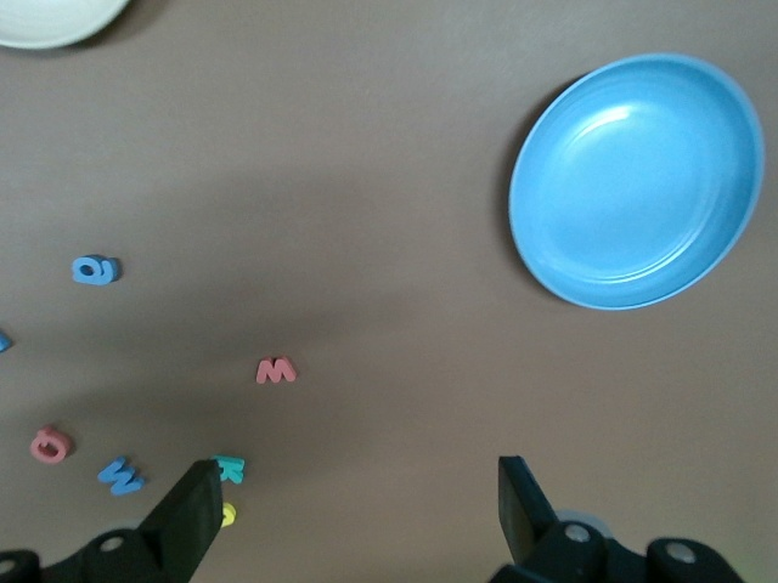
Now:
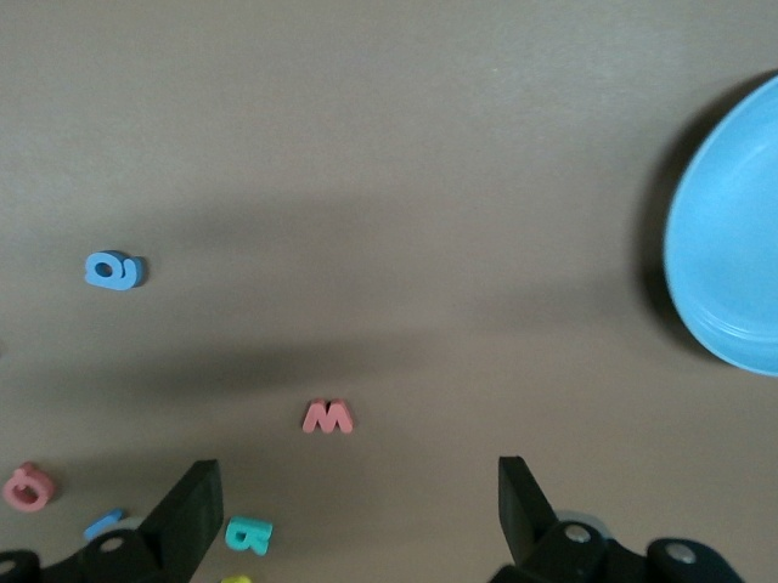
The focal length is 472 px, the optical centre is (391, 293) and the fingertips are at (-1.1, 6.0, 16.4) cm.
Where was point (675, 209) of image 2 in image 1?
[512, 189]
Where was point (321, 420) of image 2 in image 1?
[270, 373]
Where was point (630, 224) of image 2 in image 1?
[488, 201]
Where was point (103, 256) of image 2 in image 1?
[86, 260]
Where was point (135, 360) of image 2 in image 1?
[120, 338]
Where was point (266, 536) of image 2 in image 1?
[240, 468]
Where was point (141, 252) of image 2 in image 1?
[115, 253]
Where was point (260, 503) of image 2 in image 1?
[232, 443]
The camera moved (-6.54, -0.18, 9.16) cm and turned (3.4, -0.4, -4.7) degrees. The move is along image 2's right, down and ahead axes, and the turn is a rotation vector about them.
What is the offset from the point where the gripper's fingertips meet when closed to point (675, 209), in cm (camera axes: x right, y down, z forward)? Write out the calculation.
Same point in image 1: (512, 189)
Lens distortion: small
Without the rotation = (512, 189) rotated by (-3.4, 0.4, 4.7) degrees = (521, 228)
Disparity in x = 521 − 675 = -154 px
Pixels from centre = 521 − 391 = 130 px
Depth = (focal length × move right − pixels from centre × move ahead) ÷ disparity = (472 × (-6.54) − 130 × 9.16) ÷ (-154) = (-3086.88 − 1190.8) ÷ (-154) = -4277.68 ÷ (-154) = 27.8 cm
Right of the camera ≈ 16.9 cm
Down from the camera ≈ -5.0 cm
Offset = (right, down, depth) − fingertips = (16.9, -5.0, 27.8) − (-1.1, 6.0, 16.4) = (18.0, -11.0, 11.4) cm
If I closed now, would that point be between the fingertips? no
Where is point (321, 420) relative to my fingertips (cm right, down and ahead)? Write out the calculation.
Same point in image 1: (270, 373)
Lens distortion: small
Without the rotation = (270, 373) rotated by (-3.4, 0.4, 4.7) degrees = (265, 392)
Disparity in x = 265 − 321 = -56 px
Pixels from centre = 265 − 391 = -126 px
Depth = (focal length × move right − pixels from centre × move ahead) ÷ disparity = (472 × (-6.54) − (-126) × 9.16) ÷ (-56) = (-3086.88 − (-1154.16)) ÷ (-56) = -1932.72 ÷ (-56) = 34.5 cm
Right of the camera = (x − centre x) × depth ÷ focal length = (321 − 391) × 34.5 ÷ 472 = -5.1 cm
Down from the camera = (y − centre y) × depth ÷ focal length = (420 − 293) × 34.5 ÷ 472 = 9.3 cm
Offset = (right, down, depth) − fingertips = (-5.1, 9.3, 34.5) − (-1.1, 6.0, 16.4) = (-4.0, 3.3, 18.1) cm
If I closed now, would that point be between the fingertips? no
